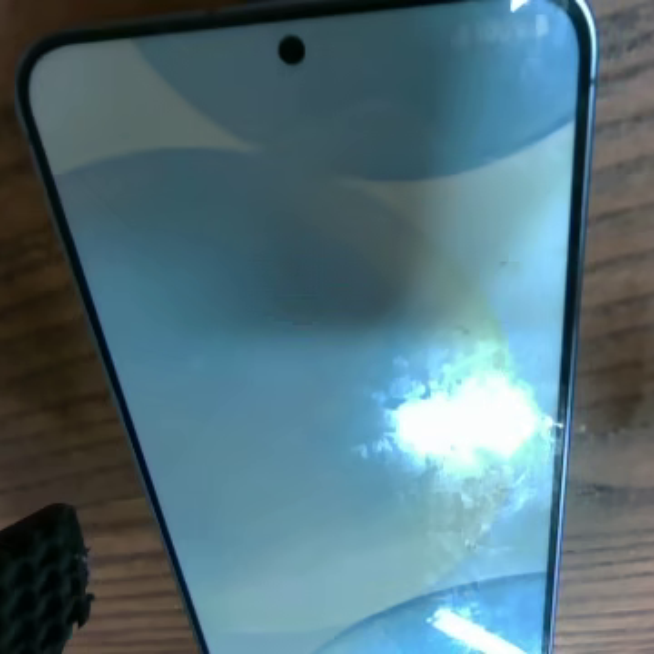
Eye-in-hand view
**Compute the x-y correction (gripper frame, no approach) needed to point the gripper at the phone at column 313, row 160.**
6 mm left, 57 mm up

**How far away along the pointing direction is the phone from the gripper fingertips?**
11 mm

